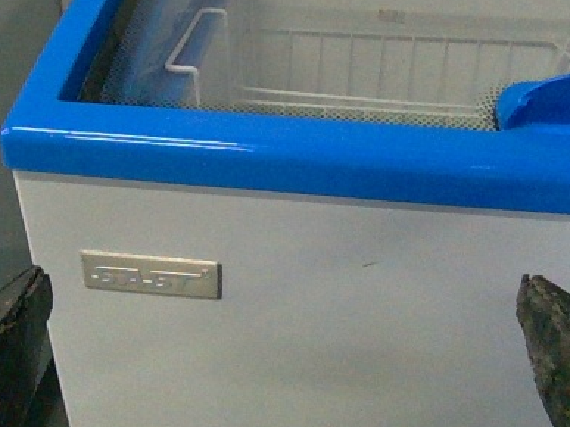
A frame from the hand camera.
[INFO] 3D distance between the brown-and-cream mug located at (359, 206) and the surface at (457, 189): Not in view
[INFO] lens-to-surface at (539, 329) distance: 3.9 inches
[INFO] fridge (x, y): (349, 153)
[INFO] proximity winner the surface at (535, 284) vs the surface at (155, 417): The surface at (535, 284)
